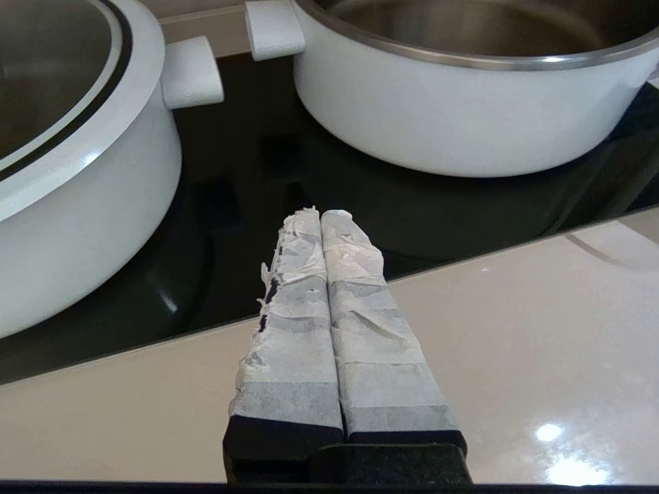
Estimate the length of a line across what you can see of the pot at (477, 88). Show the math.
Actual size ≈ 27.5 cm
Opposite edges: (296, 88), (640, 88)
Size in the image = 640 − 296 = 344 px
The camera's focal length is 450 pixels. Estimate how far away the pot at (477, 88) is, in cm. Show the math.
Depth = focal length × actual size / size in the image = 450 × 27.5 / 344 = 36.0 cm
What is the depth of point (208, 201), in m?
0.376
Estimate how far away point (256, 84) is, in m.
0.482
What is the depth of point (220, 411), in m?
0.269
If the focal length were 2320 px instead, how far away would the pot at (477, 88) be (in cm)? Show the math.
Depth = focal length × actual size / size in the image = 2320 × 27.5 / 344 = 185.5 cm
